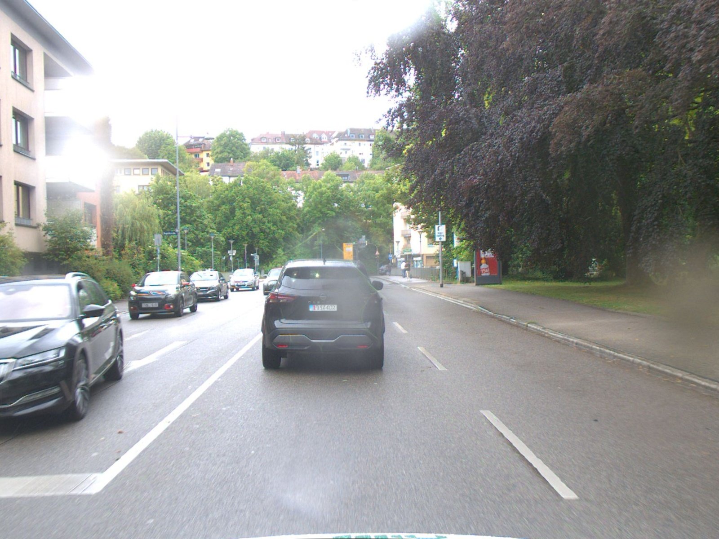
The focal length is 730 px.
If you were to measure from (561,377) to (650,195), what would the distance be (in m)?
12.1

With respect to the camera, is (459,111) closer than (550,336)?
No

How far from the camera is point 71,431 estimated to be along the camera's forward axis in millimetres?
6954

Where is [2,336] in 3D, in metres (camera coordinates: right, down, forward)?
(-3.47, 0.62, 7.00)

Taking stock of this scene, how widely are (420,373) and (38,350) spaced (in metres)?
5.20

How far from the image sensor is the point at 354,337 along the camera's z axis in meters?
9.96

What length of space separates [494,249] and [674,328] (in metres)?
19.9

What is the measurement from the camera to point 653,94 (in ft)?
54.9

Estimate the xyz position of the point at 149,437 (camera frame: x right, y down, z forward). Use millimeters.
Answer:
(-1884, 1438, 6500)

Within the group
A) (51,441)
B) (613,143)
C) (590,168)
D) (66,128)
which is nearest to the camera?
(51,441)

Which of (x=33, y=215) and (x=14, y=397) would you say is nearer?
(x=14, y=397)

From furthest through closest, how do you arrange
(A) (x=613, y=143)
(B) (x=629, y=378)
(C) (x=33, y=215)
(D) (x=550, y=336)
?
(C) (x=33, y=215) > (A) (x=613, y=143) > (D) (x=550, y=336) > (B) (x=629, y=378)

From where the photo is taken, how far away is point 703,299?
20994 millimetres

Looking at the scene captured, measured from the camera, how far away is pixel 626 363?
12299 millimetres

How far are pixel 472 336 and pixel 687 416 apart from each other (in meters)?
8.17

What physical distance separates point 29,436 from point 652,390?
731 centimetres

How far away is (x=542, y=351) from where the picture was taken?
1327 cm

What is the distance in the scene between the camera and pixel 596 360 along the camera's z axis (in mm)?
12107

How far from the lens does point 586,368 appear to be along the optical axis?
36.2ft

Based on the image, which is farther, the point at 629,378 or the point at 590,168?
the point at 590,168

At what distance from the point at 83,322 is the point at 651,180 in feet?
63.0

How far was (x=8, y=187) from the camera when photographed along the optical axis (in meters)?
27.5

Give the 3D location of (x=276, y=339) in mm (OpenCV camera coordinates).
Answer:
(-1133, 911, 9901)
